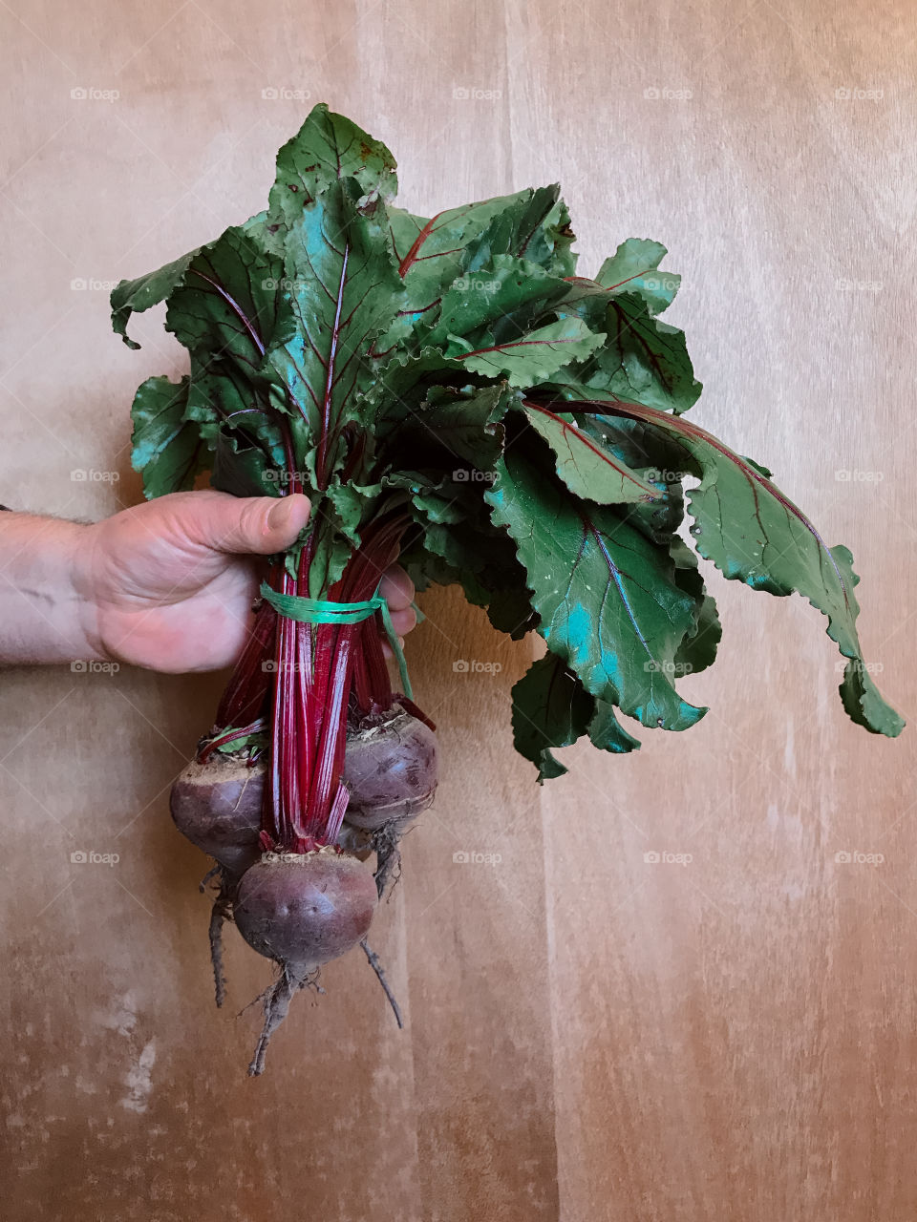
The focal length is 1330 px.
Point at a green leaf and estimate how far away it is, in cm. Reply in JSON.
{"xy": [772, 549], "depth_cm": 57.5}
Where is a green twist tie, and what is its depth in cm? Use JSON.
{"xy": [340, 618], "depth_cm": 65.5}
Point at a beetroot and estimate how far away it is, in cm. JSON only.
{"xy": [301, 920], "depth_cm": 62.4}
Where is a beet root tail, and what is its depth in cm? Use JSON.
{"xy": [273, 1017], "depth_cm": 66.3}
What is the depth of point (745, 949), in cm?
85.3
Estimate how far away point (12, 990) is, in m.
0.838
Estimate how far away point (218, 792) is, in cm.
65.3
